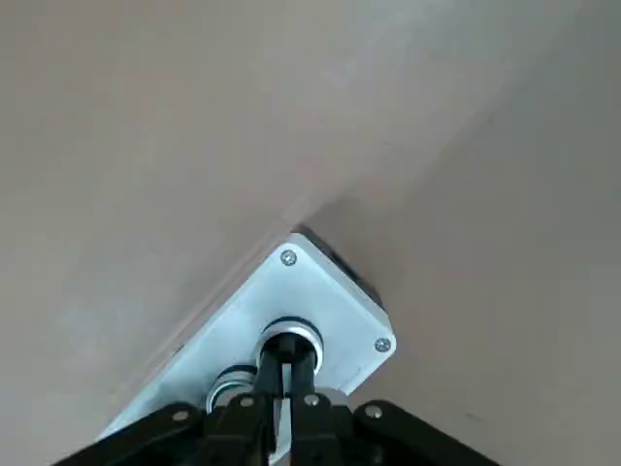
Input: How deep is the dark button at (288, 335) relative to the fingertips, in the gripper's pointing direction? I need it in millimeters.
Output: 5 mm or so.
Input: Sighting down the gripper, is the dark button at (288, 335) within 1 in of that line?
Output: Yes
